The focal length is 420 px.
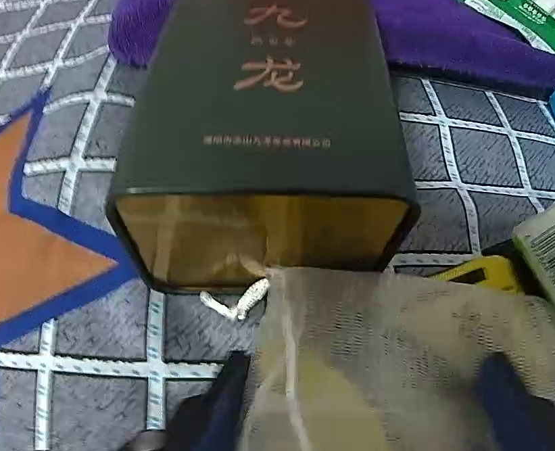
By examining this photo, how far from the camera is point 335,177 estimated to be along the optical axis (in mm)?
96

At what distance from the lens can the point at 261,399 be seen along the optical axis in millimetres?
105

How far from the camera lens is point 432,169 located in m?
0.183

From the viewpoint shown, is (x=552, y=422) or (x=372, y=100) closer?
(x=552, y=422)

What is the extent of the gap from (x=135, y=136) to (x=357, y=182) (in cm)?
5.7

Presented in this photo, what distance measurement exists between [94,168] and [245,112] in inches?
3.54

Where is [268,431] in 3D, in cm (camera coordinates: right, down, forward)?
(-0.4, 5.4, 10.1)

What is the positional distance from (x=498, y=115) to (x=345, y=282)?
153 mm

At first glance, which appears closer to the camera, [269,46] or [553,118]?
[269,46]

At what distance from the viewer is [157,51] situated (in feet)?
0.396

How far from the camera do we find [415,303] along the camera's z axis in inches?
4.76

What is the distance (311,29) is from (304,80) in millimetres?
28

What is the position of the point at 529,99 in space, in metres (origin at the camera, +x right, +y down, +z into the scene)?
(0.157, -0.085, 0.223)

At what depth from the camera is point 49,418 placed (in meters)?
0.116

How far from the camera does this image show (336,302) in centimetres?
12.2

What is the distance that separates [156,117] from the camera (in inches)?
4.07

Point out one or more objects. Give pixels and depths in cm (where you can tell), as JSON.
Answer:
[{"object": "dark tea tin", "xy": [266, 120], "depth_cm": 10.3}, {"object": "beige mesh drawstring pouch", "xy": [393, 391]}, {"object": "purple towel", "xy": [428, 6], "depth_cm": 25.3}]
